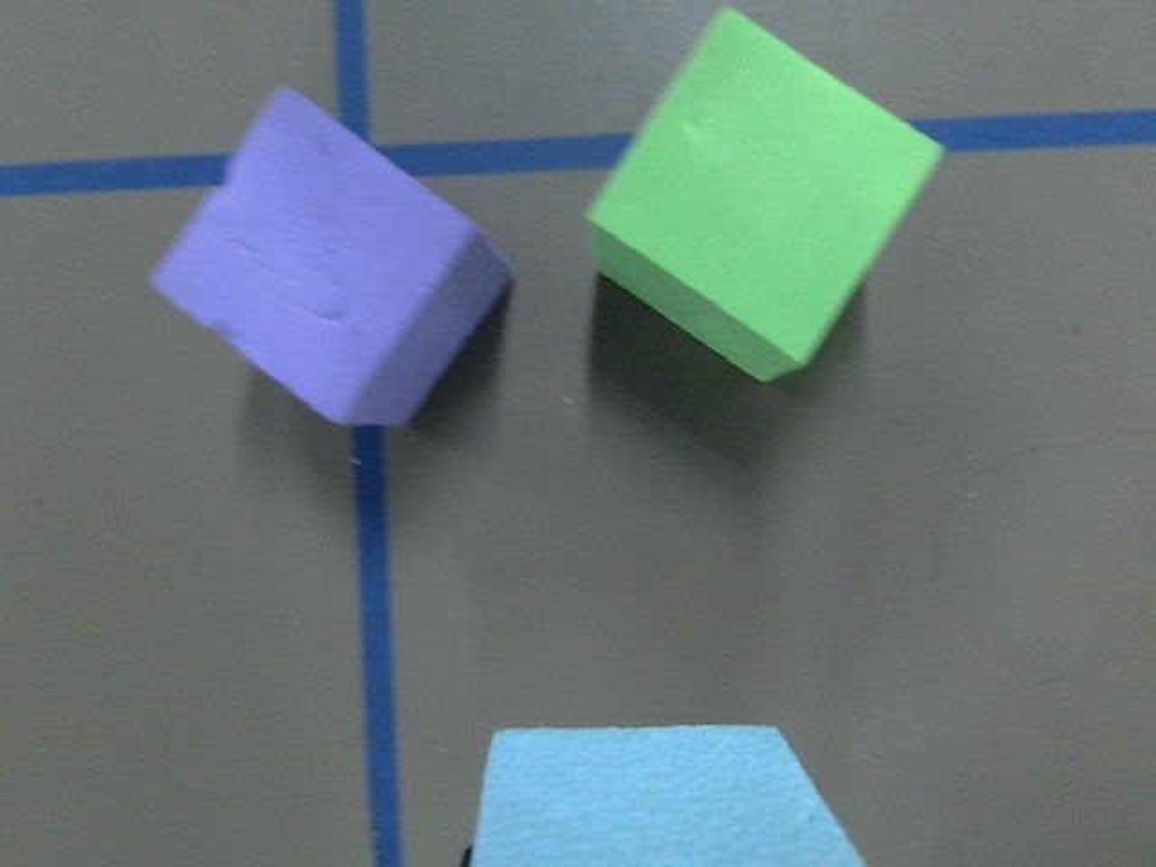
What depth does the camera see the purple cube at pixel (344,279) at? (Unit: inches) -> 8.0 in
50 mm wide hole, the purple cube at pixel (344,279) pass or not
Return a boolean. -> false
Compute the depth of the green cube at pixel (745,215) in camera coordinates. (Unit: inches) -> 7.7 in
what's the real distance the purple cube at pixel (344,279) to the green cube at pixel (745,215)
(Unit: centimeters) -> 9.7 cm
